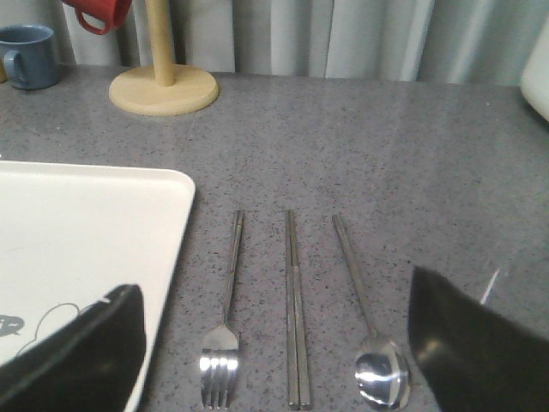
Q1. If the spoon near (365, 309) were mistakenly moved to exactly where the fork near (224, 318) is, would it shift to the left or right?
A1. left

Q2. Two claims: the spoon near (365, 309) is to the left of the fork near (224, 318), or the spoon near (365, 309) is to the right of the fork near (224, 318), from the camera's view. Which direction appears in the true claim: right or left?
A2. right

